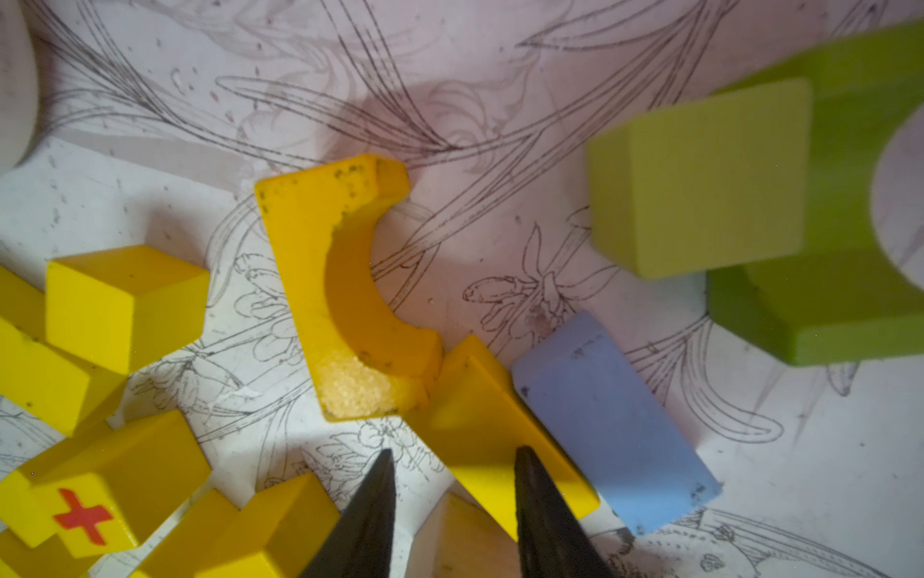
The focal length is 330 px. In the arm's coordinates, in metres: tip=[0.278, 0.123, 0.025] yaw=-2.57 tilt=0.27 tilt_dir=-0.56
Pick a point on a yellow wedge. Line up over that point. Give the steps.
Yellow wedge: at (499, 430)
Going straight down, the gripper lands at: (457, 459)
Offset right in the picture ≈ 0.013 m
Offset up in the picture ≈ 0.011 m
Picture right, in the arm's axes = (cos(yaw), sin(yaw)) = (cos(-2.57), sin(-2.57)) = (-0.841, -0.541)
Picture up, in the arm's axes = (-sin(yaw), cos(yaw)) = (0.541, -0.841)
Move = offset right × picture right + offset up × picture up = 0.013 × (-0.841, -0.541) + 0.011 × (0.541, -0.841) = (-0.005, -0.016) m
Target = tip + move = (0.278, 0.123) + (-0.005, -0.016) = (0.273, 0.107) m
Length of the move = √((-0.005)² + (-0.016)²) = 0.017 m
Lined up to begin with (within 0.02 m)? 0.017 < 0.02, so yes
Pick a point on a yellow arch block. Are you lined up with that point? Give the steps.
Yellow arch block: at (345, 291)
Going straight down, the gripper lands at: (457, 459)
Offset right in the picture ≈ -0.029 m
Offset up in the picture ≈ 0.049 m
Picture right, in the arm's axes = (cos(yaw), sin(yaw)) = (cos(-2.57), sin(-2.57)) = (-0.841, -0.541)
Picture up, in the arm's axes = (-sin(yaw), cos(yaw)) = (0.541, -0.841)
Move = offset right × picture right + offset up × picture up = -0.029 × (-0.841, -0.541) + 0.049 × (0.541, -0.841) = (0.051, -0.026) m
Target = tip + move = (0.278, 0.123) + (0.051, -0.026) = (0.329, 0.097) m
Length of the move = √(0.051² + (-0.026)²) = 0.057 m
Lined up (within 0.02 m)? 0.057 ≥ 0.02, so no
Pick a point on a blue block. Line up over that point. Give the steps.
Blue block: at (615, 425)
Going straight down, the gripper lands at: (457, 459)
Offset right in the picture ≈ 0.045 m
Offset up in the picture ≈ 0.014 m
Picture right, in the arm's axes = (cos(yaw), sin(yaw)) = (cos(-2.57), sin(-2.57)) = (-0.841, -0.541)
Picture up, in the arm's axes = (-sin(yaw), cos(yaw)) = (0.541, -0.841)
Move = offset right × picture right + offset up × picture up = 0.045 × (-0.841, -0.541) + 0.014 × (0.541, -0.841) = (-0.030, -0.036) m
Target = tip + move = (0.278, 0.123) + (-0.030, -0.036) = (0.248, 0.087) m
Length of the move = √((-0.030)² + (-0.036)²) = 0.047 m
Lined up to begin with (within 0.02 m)? 0.047 ≥ 0.02, so no
